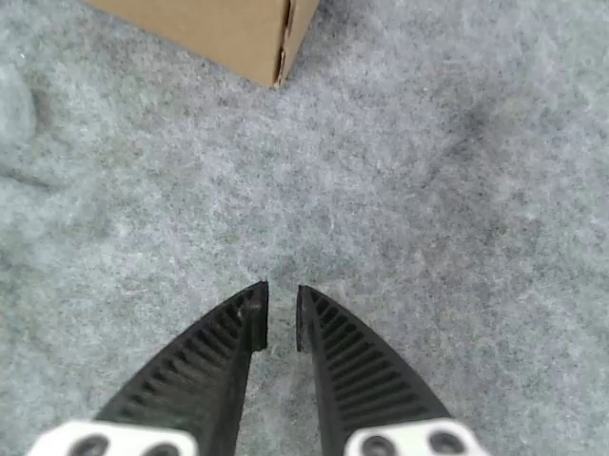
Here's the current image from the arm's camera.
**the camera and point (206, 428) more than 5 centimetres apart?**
yes

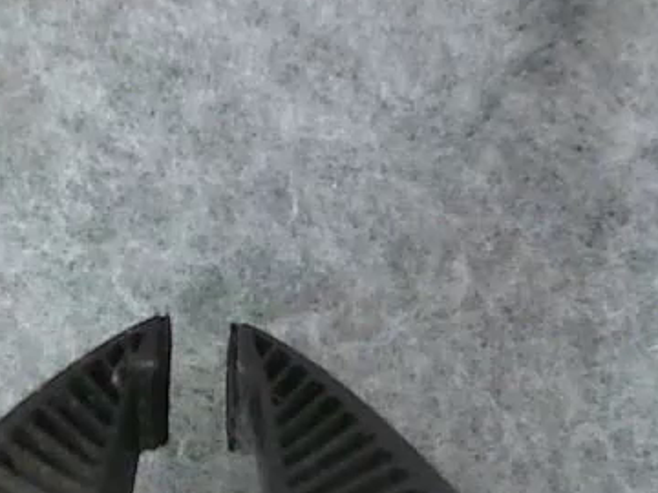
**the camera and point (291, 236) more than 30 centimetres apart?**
no

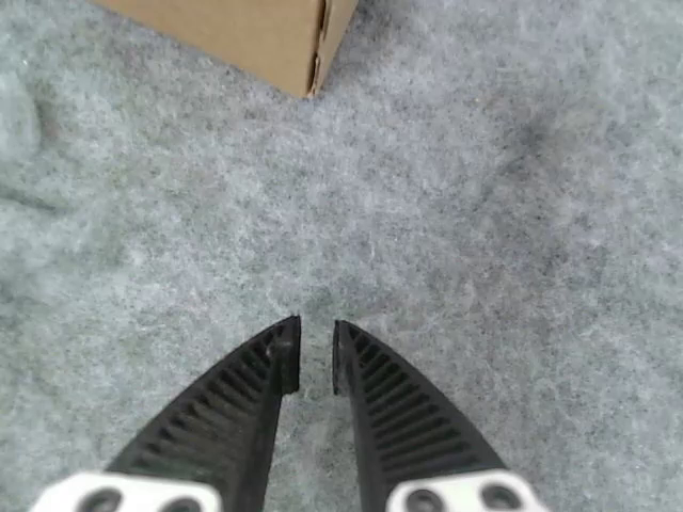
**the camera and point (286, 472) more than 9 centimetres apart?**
yes

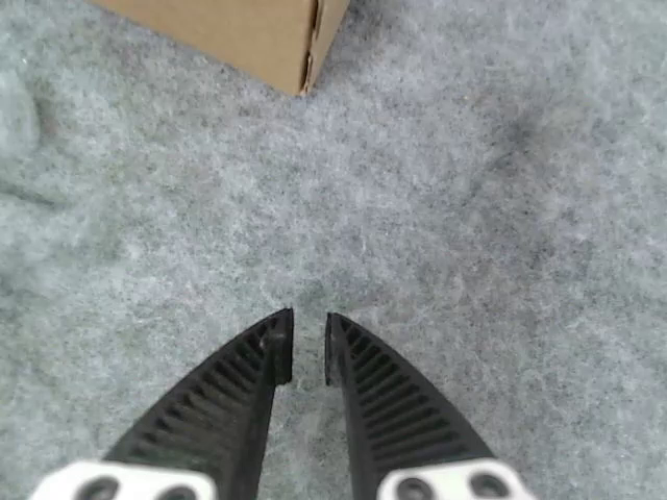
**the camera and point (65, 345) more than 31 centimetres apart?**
no

